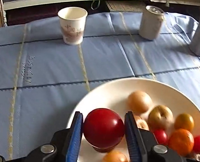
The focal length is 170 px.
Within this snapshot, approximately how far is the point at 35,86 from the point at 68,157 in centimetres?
29.3

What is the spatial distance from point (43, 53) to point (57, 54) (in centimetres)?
3.7

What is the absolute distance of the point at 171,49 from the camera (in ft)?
1.540

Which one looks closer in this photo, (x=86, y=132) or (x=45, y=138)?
(x=86, y=132)

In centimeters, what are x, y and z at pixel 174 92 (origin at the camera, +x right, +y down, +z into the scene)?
(14.9, 2.5, 32.3)

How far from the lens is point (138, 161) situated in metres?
0.076

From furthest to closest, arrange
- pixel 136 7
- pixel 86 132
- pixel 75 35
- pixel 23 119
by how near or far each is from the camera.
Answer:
pixel 136 7 > pixel 75 35 > pixel 23 119 > pixel 86 132

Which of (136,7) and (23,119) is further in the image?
(136,7)

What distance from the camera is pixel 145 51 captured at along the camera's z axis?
451mm

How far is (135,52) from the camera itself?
446mm

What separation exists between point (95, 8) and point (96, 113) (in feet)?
4.295

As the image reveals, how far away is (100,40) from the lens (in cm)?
46.8

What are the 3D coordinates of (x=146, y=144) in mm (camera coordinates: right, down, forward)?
(25, 35, 86)

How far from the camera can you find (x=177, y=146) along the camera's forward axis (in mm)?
239

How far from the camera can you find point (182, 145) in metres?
0.237

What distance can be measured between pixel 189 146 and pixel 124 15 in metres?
0.458

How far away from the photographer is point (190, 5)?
4.533ft
